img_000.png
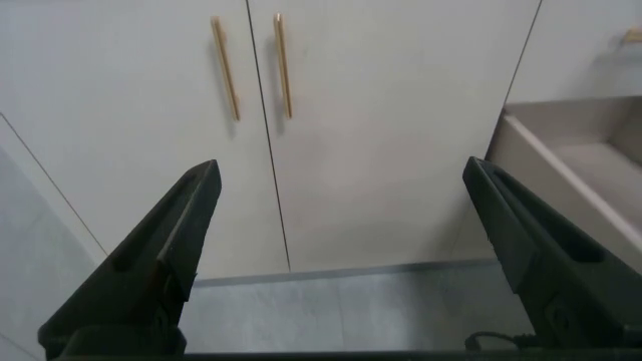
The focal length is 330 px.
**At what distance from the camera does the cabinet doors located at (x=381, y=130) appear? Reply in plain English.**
Looking through the camera, the cabinet doors located at (x=381, y=130) is about 0.545 m away.

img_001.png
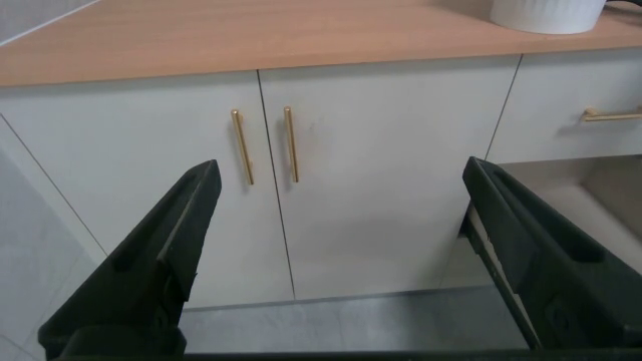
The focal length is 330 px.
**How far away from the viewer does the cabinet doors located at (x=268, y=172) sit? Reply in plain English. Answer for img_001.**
The camera sees the cabinet doors located at (x=268, y=172) at a depth of 0.567 m.

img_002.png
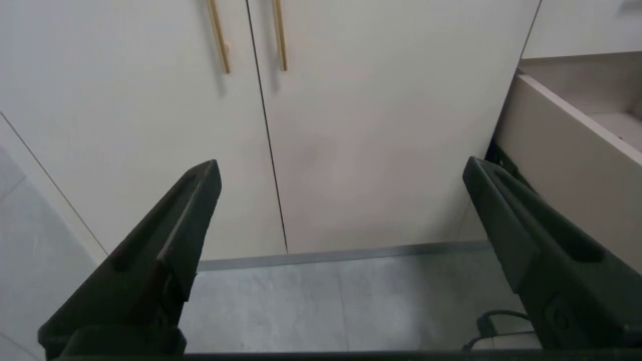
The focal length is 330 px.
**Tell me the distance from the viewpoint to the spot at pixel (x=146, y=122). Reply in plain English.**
The spot at pixel (x=146, y=122) is at a depth of 0.481 m.

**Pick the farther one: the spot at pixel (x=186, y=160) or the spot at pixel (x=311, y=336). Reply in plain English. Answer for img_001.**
Ranking the spot at pixel (x=186, y=160) and the spot at pixel (x=311, y=336) by depth, the farther comes out as the spot at pixel (x=311, y=336).

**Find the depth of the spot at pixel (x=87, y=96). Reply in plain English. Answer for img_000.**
The spot at pixel (x=87, y=96) sits 0.440 m from the camera.

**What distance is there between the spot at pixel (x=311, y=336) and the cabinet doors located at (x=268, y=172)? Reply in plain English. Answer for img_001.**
The spot at pixel (x=311, y=336) and the cabinet doors located at (x=268, y=172) are 0.565 m apart.

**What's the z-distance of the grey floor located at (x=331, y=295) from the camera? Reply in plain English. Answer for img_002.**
The depth of the grey floor located at (x=331, y=295) is 0.783 m.

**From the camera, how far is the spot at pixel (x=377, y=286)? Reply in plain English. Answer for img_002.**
In camera coordinates, the spot at pixel (x=377, y=286) has a depth of 0.798 m.

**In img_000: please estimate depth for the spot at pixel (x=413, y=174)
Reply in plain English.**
The spot at pixel (x=413, y=174) lies at roughly 0.618 m from the camera.

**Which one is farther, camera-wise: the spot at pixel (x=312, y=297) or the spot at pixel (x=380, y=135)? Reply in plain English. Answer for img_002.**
Between the spot at pixel (x=312, y=297) and the spot at pixel (x=380, y=135), the more distant from the lens is the spot at pixel (x=312, y=297).

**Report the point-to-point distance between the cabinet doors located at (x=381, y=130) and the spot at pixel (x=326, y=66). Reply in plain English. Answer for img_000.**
The distance from the cabinet doors located at (x=381, y=130) to the spot at pixel (x=326, y=66) is 0.147 m.

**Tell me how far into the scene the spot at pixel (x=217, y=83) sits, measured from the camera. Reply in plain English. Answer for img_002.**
Relative to the camera, the spot at pixel (x=217, y=83) sits at a depth of 0.460 m.

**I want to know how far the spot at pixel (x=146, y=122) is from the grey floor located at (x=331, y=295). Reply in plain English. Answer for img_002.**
A straight line from the spot at pixel (x=146, y=122) to the grey floor located at (x=331, y=295) would be 0.546 m long.

